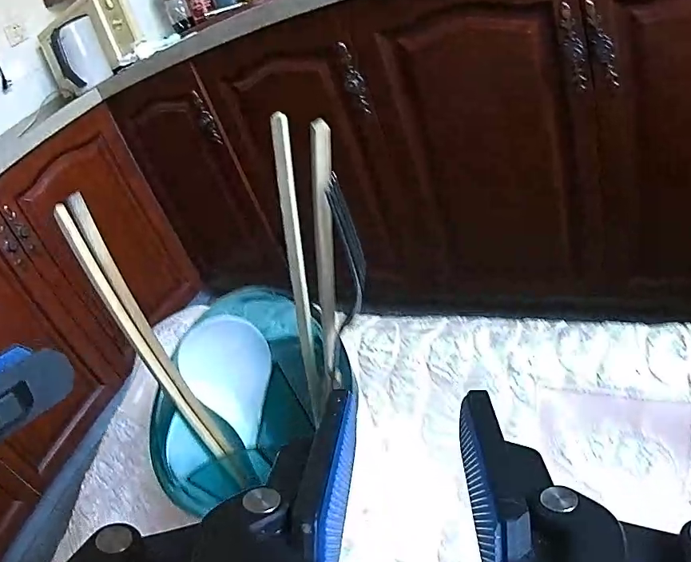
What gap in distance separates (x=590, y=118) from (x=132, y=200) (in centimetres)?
119.2

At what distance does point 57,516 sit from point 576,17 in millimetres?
1645

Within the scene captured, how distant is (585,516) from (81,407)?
4.624 ft

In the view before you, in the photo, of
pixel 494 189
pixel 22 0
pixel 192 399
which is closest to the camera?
pixel 192 399

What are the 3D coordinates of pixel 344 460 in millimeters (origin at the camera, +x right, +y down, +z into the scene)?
(-1, 38, 99)

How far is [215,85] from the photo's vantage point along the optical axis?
1016 millimetres

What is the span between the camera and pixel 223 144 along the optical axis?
1122 mm

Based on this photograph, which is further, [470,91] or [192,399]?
[470,91]

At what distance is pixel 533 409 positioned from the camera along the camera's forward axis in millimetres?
278

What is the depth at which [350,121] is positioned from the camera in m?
0.939

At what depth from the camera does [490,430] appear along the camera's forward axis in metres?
0.104

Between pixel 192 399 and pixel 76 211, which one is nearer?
pixel 76 211

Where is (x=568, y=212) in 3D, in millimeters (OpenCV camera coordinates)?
(414, -130, 848)

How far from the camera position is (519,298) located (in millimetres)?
1051

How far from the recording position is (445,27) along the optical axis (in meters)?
0.727

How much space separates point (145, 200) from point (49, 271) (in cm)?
37.0

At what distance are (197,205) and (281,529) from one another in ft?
4.389

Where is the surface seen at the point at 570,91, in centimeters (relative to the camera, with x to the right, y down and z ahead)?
(35.9, -31.1, 69.9)

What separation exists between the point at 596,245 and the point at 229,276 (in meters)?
1.048

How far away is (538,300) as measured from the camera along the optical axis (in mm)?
1030

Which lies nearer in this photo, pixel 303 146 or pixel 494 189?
pixel 494 189

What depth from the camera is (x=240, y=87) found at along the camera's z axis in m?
0.993

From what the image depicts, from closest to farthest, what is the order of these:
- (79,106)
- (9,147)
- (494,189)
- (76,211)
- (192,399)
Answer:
1. (76,211)
2. (192,399)
3. (494,189)
4. (9,147)
5. (79,106)
